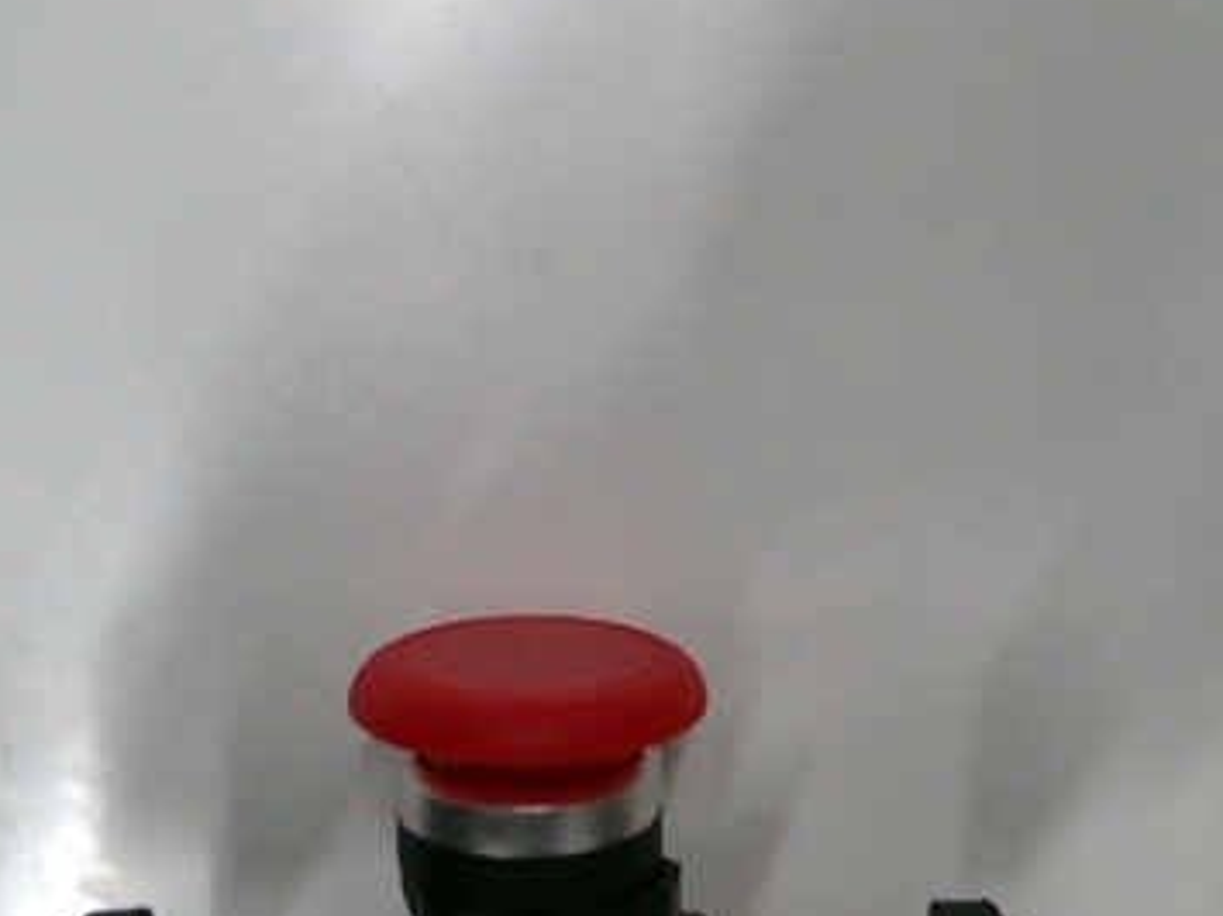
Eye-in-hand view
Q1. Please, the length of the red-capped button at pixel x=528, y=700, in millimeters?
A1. 38 millimeters.

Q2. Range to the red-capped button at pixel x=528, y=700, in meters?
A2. 0.138 meters.

